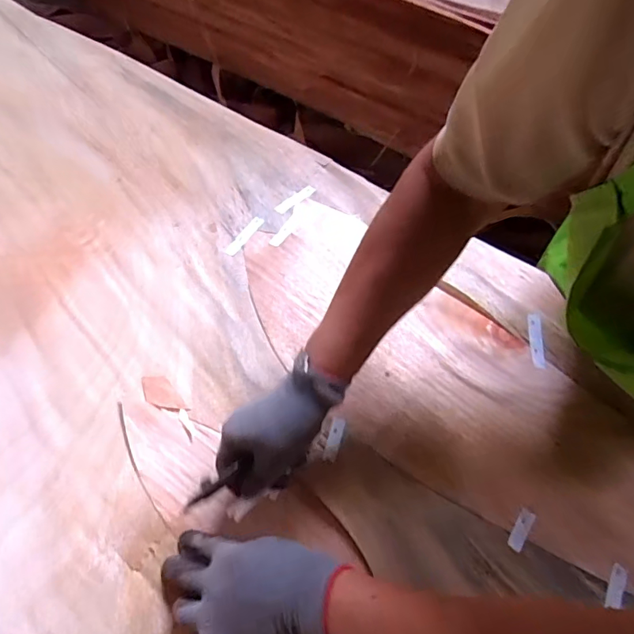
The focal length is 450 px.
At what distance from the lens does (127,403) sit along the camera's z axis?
1.604ft

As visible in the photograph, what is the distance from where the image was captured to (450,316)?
0.52 metres

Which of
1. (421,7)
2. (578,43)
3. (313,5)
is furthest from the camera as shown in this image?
(313,5)

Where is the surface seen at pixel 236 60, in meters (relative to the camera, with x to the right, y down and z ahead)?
(-0.259, -0.821, 1.445)

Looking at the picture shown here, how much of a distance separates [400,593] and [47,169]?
0.68 meters

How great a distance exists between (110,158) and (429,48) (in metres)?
0.73

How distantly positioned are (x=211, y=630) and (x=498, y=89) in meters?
0.43

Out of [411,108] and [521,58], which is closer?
[521,58]

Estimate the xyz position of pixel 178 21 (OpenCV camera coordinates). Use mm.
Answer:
(-439, -939, 1437)

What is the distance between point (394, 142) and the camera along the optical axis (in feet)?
4.18

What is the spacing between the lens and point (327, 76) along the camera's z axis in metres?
1.22

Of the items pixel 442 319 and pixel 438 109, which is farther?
pixel 438 109

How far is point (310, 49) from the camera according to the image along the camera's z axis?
117.8 cm

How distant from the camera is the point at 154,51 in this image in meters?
1.65

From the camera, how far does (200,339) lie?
20.42 inches

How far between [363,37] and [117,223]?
0.77m

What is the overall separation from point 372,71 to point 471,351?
2.899 feet

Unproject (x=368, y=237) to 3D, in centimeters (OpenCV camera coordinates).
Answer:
(4.2, -6.5, 37.0)

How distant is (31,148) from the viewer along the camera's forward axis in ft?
2.13

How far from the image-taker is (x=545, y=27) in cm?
22.5

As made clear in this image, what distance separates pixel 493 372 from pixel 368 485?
183 millimetres

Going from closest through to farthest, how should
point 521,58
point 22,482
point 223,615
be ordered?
point 521,58 < point 223,615 < point 22,482

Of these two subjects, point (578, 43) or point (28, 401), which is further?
point (28, 401)
